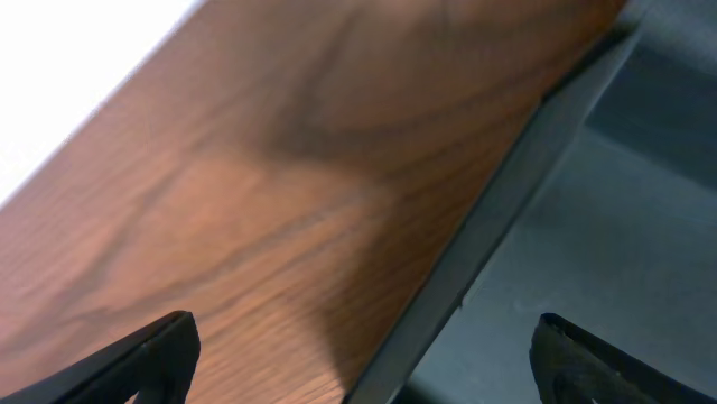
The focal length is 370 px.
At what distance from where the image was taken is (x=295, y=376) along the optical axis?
20.1 centimetres

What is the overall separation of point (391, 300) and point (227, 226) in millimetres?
100

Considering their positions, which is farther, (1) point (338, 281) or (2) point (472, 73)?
(1) point (338, 281)

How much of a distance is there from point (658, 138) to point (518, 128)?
56mm

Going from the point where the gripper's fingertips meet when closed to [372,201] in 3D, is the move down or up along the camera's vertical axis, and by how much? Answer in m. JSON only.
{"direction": "up", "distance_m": 0.034}

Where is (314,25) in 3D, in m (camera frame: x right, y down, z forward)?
(-0.024, -0.091, 0.187)

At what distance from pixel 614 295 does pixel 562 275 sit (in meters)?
0.023

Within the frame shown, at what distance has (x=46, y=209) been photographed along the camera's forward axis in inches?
9.48

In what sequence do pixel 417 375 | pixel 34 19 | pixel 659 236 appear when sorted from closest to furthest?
pixel 659 236 → pixel 417 375 → pixel 34 19

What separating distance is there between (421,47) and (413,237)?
0.092m

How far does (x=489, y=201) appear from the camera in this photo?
15.9 centimetres

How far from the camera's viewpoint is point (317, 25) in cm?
18.6

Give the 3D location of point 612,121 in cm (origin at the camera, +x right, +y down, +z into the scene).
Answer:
(10.8, -3.5, 15.5)

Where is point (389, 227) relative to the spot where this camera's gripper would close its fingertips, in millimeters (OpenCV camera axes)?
(15, -21, 88)

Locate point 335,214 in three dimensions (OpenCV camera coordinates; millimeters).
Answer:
(-14, 6, 190)

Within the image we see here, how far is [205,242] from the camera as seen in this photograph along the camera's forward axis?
211mm

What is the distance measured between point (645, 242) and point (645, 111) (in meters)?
0.056

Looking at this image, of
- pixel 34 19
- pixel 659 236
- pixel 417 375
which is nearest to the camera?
pixel 659 236

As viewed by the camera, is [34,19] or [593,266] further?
[34,19]

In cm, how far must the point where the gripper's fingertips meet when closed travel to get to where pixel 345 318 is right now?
10.0

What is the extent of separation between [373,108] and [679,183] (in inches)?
5.39

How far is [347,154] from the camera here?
0.612ft

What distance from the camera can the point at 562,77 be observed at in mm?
159

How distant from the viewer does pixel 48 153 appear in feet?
0.780

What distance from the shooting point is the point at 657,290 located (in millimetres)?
155

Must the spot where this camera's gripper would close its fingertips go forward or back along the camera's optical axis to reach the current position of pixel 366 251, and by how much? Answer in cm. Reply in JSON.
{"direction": "forward", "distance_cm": 9.1}
